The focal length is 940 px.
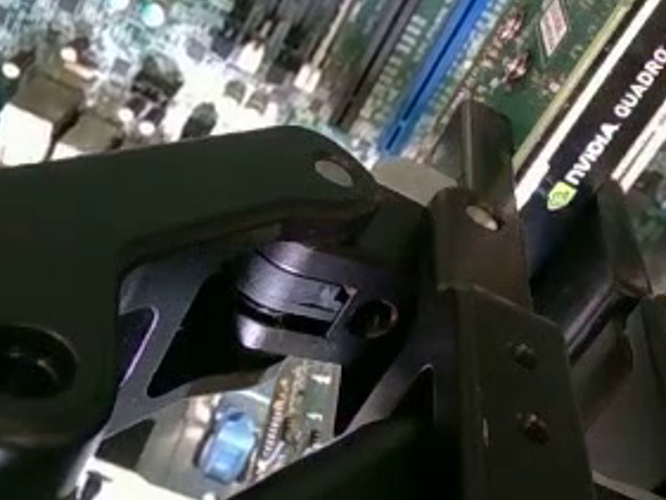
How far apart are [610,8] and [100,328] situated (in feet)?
0.27

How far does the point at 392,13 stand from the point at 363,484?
273 mm

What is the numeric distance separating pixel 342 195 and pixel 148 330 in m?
0.03

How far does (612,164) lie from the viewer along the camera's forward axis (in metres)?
0.13

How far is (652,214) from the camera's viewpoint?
1.170 feet

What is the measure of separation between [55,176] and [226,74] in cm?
26.8

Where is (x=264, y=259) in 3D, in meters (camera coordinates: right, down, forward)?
(-0.007, 0.001, 0.105)

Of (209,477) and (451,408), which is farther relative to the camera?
(209,477)

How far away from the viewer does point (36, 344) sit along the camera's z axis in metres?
0.07

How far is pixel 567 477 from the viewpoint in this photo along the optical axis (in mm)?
77

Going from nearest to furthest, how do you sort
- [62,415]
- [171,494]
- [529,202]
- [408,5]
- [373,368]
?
1. [62,415]
2. [373,368]
3. [529,202]
4. [171,494]
5. [408,5]

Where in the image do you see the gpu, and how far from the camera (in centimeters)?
[624,31], 12.1 centimeters

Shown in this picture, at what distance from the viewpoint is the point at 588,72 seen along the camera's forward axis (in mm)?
124

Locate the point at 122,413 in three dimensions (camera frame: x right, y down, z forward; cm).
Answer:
(-2.0, 1.5, 9.4)

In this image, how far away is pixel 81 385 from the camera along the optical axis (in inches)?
2.80

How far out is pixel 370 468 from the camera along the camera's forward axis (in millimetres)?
80

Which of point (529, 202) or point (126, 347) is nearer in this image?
point (126, 347)

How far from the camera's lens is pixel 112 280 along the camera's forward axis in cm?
8.2
